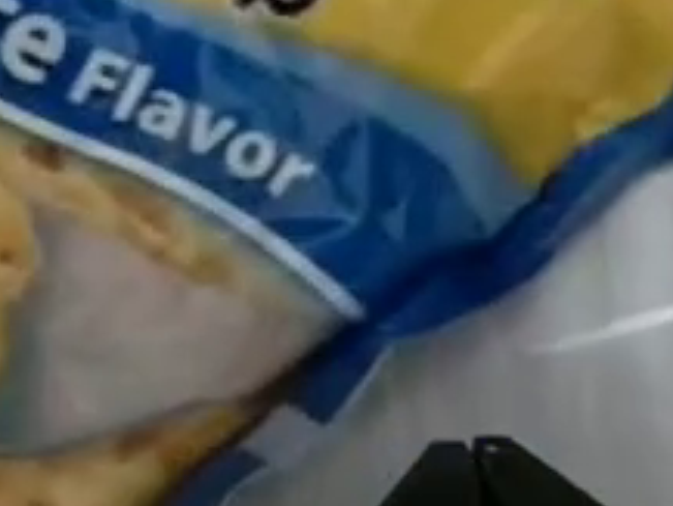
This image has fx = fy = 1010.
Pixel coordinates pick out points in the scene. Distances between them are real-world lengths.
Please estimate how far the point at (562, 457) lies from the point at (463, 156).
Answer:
around 3.8 cm
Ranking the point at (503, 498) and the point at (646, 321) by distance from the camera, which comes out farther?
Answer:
the point at (646, 321)
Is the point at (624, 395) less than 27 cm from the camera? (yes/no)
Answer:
yes
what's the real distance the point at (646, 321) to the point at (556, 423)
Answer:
around 1.5 cm
